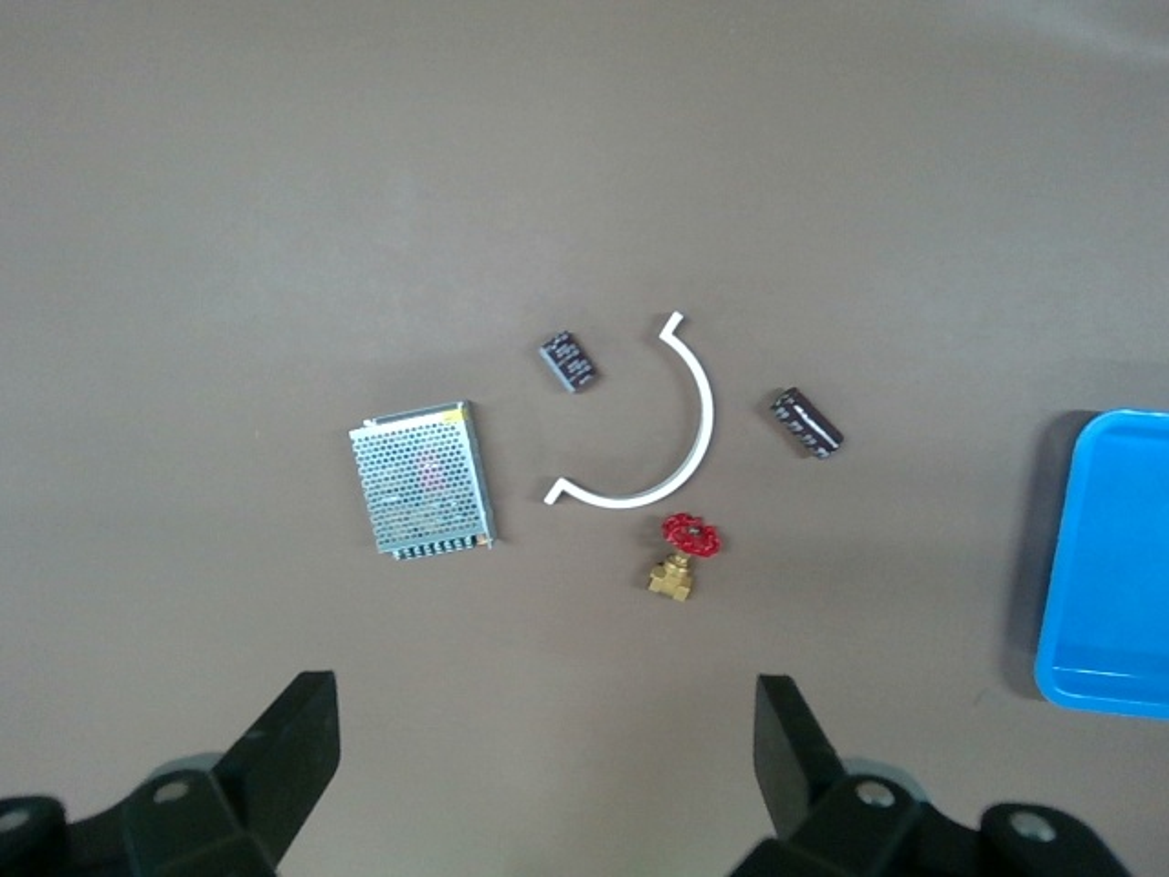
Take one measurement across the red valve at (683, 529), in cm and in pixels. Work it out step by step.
Actual size ≈ 5.2 cm
Edge pixels: (664, 520), (718, 547)
Size in pixels = √((718 - 664)² + (547 - 520)²) = 60 px
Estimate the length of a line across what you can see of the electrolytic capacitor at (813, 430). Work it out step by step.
Actual size ≈ 6.5 cm
Edge pixels: (780, 396), (834, 451)
Size in pixels = √((834 - 780)² + (451 - 396)²) = 77 px
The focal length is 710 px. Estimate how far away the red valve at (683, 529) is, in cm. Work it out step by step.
Depth = focal length × actual size / size in pixels = 710 × 5.2 / 60 = 61.5 cm
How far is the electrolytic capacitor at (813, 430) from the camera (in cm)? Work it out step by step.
Depth = focal length × actual size / size in pixels = 710 × 6.5 / 77 = 59.9 cm
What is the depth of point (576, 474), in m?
0.640
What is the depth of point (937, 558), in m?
0.636
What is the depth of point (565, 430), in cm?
63.6
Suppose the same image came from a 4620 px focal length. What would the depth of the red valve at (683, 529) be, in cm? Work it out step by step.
Depth = focal length × actual size / size in pixels = 4620 × 5.2 / 60 = 400.4 cm
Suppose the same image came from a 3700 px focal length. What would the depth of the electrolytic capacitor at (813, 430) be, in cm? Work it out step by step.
Depth = focal length × actual size / size in pixels = 3700 × 6.5 / 77 = 312.3 cm
